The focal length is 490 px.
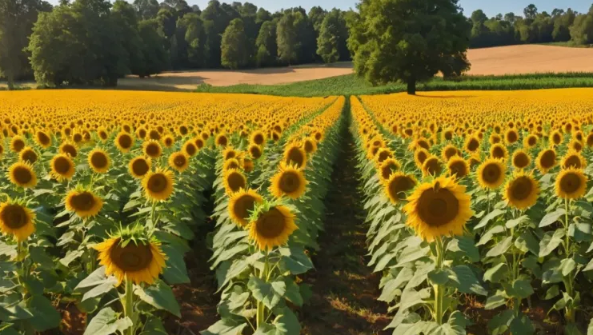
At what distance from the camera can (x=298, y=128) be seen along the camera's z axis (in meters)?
14.4

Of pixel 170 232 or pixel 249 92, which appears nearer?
pixel 170 232

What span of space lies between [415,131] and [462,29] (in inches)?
1849

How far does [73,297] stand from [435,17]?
171 ft

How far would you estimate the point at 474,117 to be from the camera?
700 inches

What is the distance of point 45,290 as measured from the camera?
513cm

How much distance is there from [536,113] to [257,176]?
591 inches

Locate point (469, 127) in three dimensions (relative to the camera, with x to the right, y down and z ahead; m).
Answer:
(4.77, -1.10, 13.27)

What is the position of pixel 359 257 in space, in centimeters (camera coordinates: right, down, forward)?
(102, 144, 789)

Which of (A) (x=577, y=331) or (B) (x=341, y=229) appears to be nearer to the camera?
(A) (x=577, y=331)

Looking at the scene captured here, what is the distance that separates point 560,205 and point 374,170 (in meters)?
3.94

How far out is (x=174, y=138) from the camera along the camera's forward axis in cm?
1165

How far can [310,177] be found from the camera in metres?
7.78

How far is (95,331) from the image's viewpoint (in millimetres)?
3598

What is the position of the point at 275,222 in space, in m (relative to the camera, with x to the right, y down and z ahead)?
(-0.17, 0.45, 4.06)

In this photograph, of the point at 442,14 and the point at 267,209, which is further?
the point at 442,14

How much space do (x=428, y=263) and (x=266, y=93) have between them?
62.5m

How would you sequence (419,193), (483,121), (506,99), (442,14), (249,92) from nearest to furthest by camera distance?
(419,193)
(483,121)
(506,99)
(442,14)
(249,92)

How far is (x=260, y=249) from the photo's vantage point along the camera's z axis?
4113 millimetres

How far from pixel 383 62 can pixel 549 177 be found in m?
46.8

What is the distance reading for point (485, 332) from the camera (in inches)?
214

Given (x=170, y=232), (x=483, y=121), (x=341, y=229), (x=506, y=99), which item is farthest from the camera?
(x=506, y=99)

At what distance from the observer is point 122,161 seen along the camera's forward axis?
880 cm
